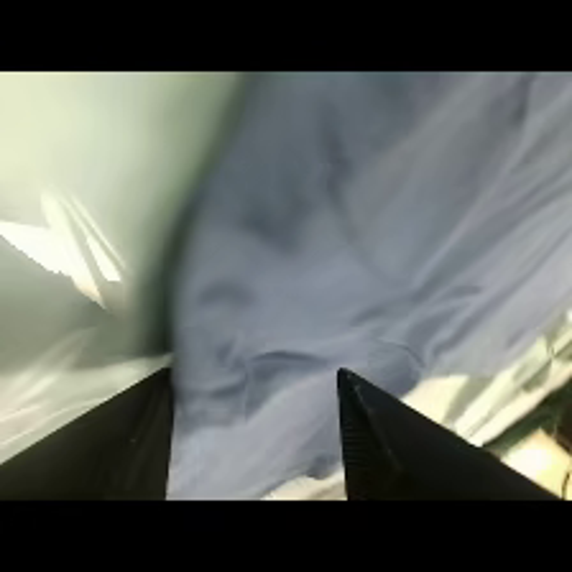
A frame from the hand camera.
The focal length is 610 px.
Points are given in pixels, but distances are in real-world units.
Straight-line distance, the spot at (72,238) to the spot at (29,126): 2.8 cm.
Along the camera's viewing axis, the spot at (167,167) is 12.5 cm out.
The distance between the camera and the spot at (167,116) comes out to 11.6 cm.
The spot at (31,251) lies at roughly 11.9 cm from the camera.
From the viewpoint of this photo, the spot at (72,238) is 12.3 cm away.
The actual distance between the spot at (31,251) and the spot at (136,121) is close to 3.3 cm.
